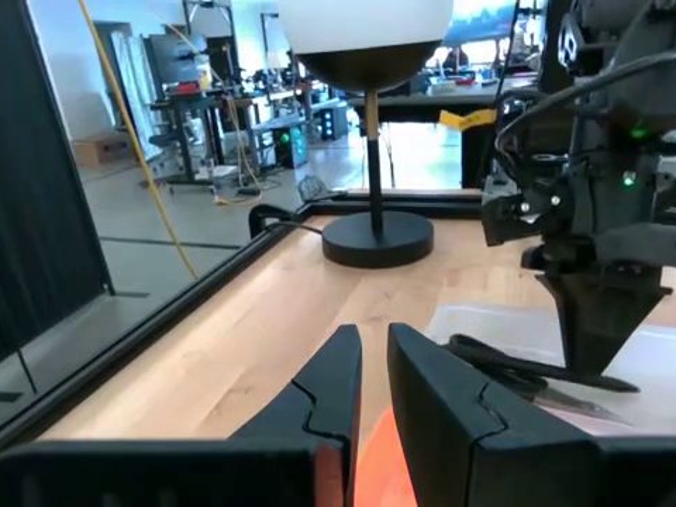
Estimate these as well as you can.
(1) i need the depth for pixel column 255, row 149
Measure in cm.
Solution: 429.9
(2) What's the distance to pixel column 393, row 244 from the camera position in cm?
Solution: 58.0
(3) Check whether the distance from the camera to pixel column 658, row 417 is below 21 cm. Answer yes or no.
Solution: no
